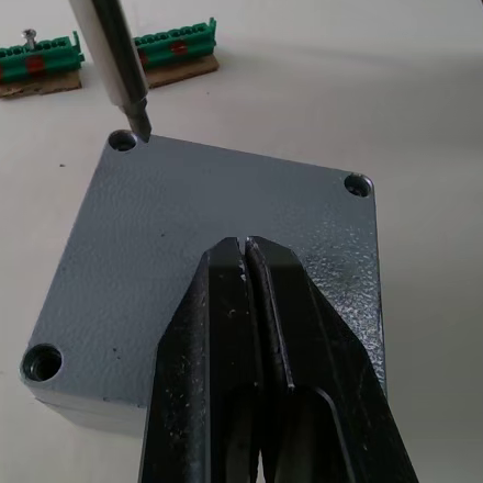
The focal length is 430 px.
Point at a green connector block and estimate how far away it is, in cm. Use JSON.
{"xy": [19, 63], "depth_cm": 20.2}
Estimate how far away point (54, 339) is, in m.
0.092
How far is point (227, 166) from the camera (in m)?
0.121
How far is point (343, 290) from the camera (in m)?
0.100
